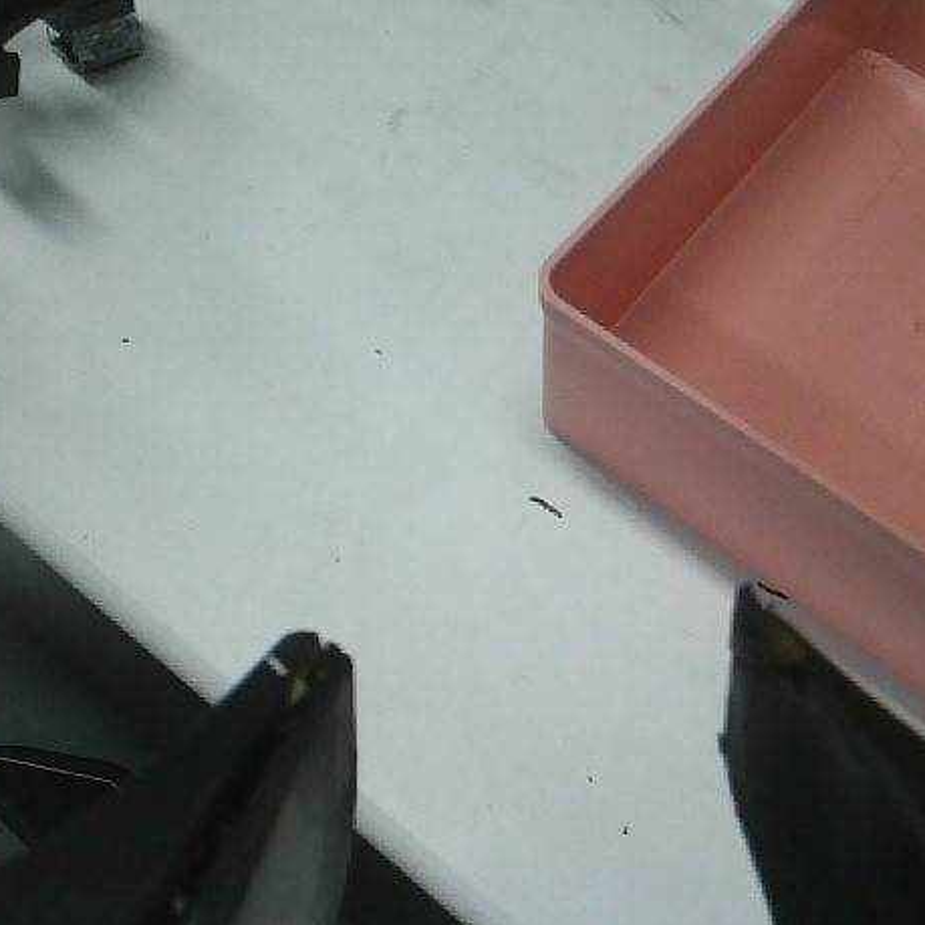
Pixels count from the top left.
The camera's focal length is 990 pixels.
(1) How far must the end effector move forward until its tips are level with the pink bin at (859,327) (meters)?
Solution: About 0.348 m
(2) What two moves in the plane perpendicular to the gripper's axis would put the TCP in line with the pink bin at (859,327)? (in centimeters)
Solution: Right 15.2 cm and down 4.7 cm
